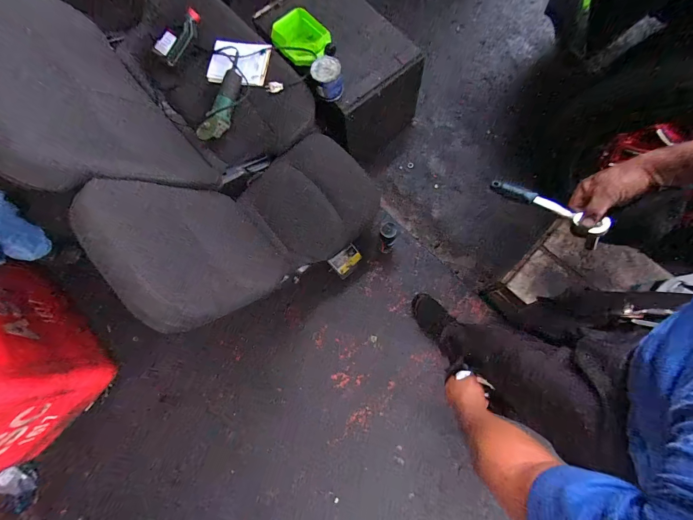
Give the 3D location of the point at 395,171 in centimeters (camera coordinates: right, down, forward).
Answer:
(23.7, -43.0, 145.9)

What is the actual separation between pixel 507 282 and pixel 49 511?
1.93 meters

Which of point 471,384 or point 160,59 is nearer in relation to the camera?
point 471,384

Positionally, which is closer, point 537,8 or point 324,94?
point 324,94

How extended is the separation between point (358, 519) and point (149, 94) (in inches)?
72.31

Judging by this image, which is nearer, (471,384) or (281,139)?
(471,384)

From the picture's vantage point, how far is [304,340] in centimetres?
117.5

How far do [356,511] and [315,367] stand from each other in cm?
53.6

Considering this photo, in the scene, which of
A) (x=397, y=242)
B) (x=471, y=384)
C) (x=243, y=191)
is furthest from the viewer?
(x=397, y=242)

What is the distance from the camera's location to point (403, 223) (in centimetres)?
135.9

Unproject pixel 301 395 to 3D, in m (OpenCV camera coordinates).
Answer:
(-0.174, 0.519, 1.156)

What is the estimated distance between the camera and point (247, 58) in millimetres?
1145

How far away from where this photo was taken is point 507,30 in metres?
1.30

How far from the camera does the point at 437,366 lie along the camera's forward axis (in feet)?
3.81

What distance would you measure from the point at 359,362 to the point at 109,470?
1130 mm

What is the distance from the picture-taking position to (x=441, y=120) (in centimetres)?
137.6

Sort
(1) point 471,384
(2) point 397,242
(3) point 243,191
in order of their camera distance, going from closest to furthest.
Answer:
(1) point 471,384 < (3) point 243,191 < (2) point 397,242

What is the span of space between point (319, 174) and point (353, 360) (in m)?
0.76

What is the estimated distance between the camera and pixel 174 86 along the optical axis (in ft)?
4.12

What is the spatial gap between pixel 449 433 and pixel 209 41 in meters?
1.78

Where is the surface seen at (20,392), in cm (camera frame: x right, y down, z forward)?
(-96.7, 39.3, 89.5)

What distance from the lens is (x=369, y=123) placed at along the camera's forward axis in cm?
128.6

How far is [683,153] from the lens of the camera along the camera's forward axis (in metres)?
0.41
